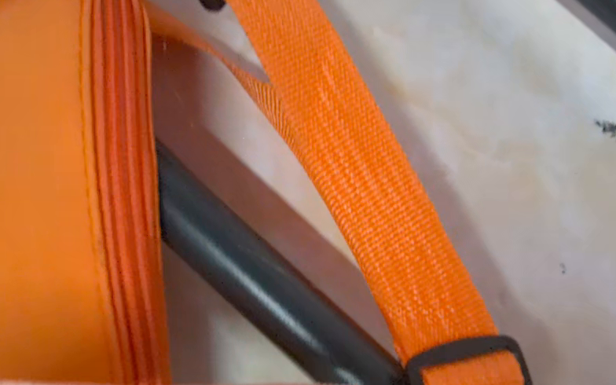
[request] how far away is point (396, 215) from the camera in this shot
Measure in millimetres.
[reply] 145
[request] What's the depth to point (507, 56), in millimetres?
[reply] 207
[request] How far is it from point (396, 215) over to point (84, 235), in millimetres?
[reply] 78
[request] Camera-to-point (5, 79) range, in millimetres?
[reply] 140
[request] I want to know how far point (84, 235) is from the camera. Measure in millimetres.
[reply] 131
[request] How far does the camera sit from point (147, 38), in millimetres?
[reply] 151
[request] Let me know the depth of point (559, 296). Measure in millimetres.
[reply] 176
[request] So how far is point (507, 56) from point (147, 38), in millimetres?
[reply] 132
